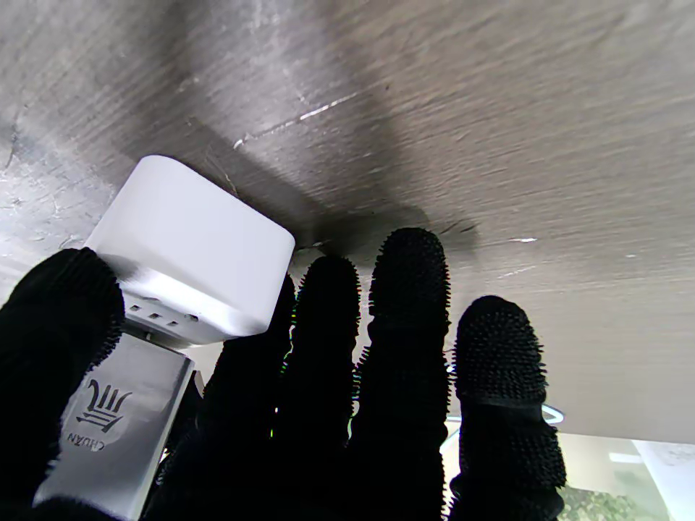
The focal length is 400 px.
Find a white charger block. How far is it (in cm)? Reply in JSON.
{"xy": [195, 252], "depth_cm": 8.8}
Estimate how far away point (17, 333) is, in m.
0.063
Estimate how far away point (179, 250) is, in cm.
8.6
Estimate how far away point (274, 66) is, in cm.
6.6
